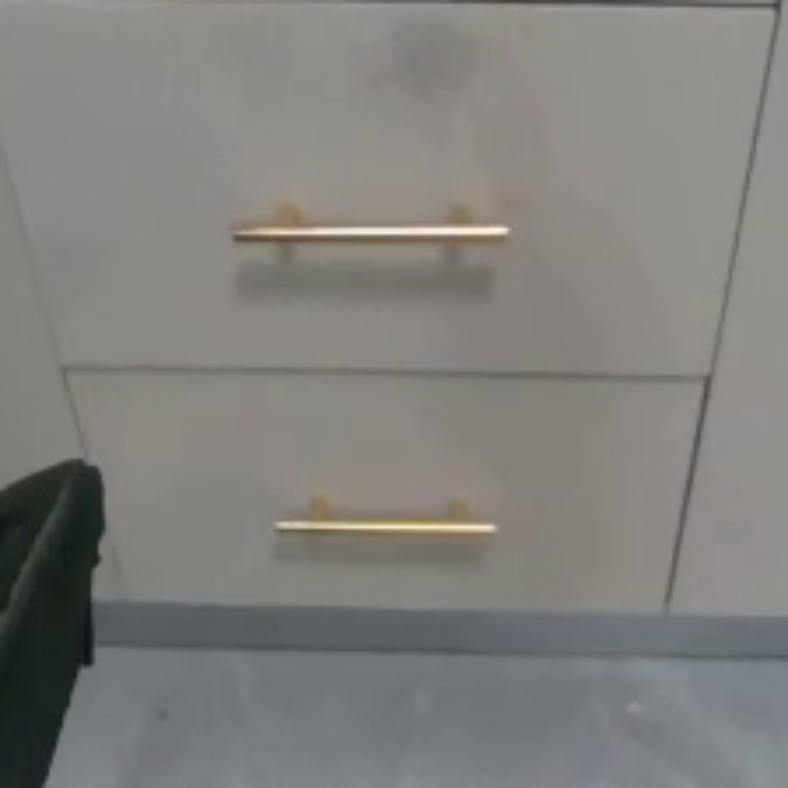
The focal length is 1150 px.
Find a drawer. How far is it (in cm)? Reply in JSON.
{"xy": [194, 113], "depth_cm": 58.8}
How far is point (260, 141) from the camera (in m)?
0.596
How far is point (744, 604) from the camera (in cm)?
81.6
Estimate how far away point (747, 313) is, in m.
0.658
